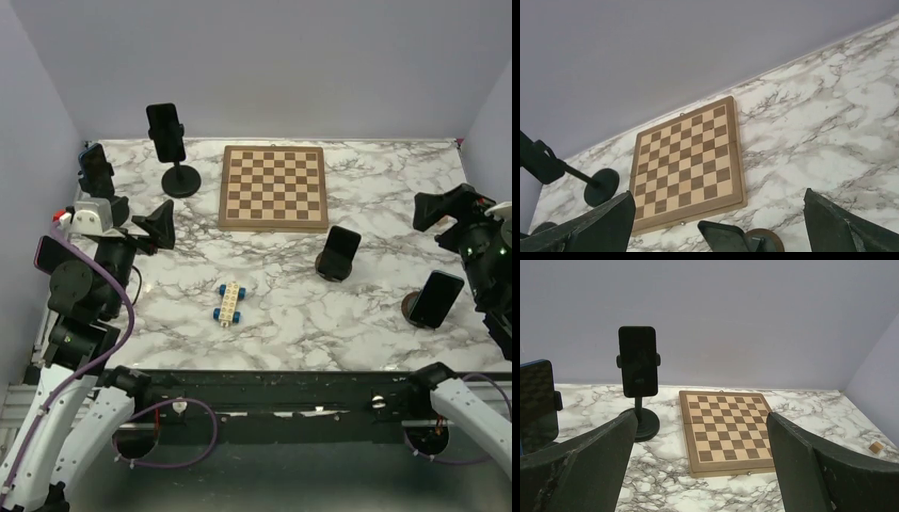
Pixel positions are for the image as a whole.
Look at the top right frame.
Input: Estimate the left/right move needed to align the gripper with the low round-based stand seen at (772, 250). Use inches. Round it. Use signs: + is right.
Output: 3
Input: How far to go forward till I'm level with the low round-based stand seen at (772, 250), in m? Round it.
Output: 0.12
